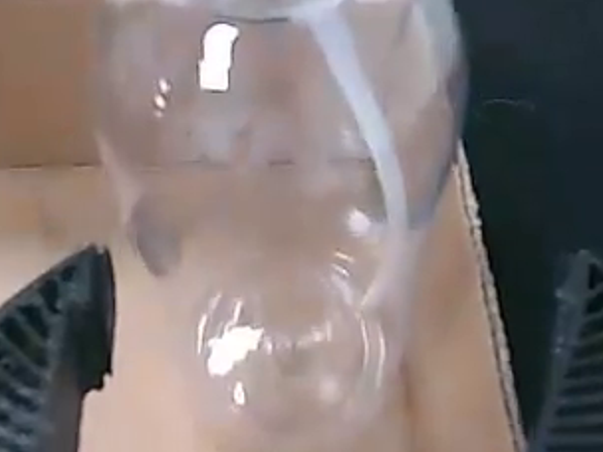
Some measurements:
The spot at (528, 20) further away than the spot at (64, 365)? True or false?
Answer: True
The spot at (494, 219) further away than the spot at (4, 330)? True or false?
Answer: True
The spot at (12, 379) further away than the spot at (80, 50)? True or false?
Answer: False
